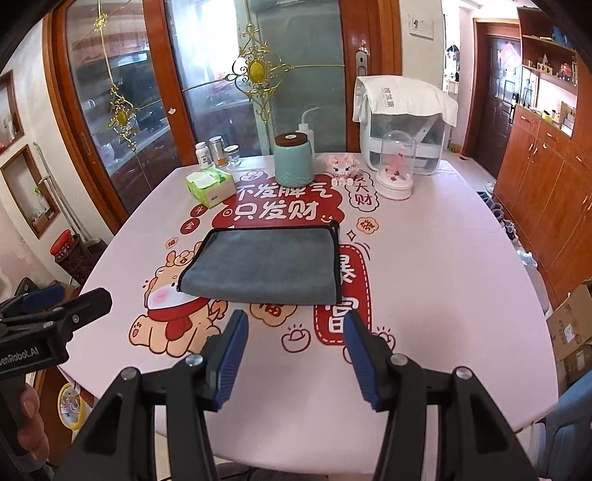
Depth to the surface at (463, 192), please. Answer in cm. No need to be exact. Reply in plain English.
The surface at (463, 192) lies at roughly 58 cm from the camera.
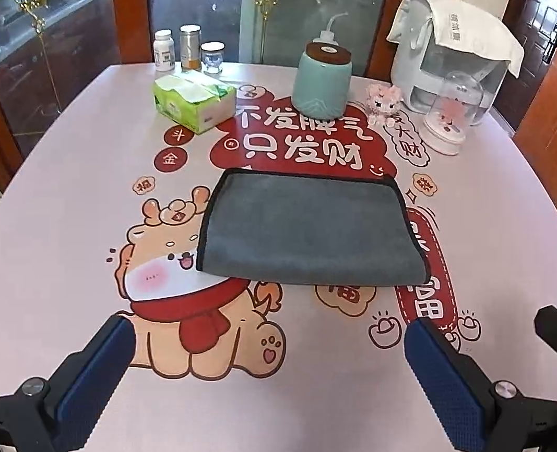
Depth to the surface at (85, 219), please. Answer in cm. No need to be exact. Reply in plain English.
The surface at (85, 219) lies at roughly 41 cm from the camera.
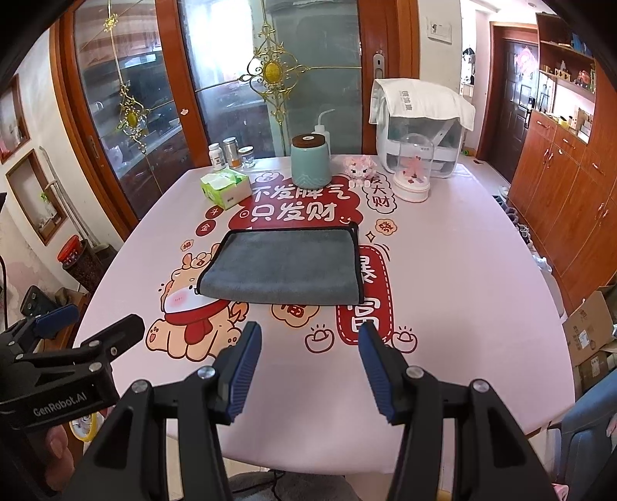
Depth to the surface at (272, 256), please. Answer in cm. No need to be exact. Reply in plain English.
The surface at (272, 256) lies at roughly 46 cm from the camera.
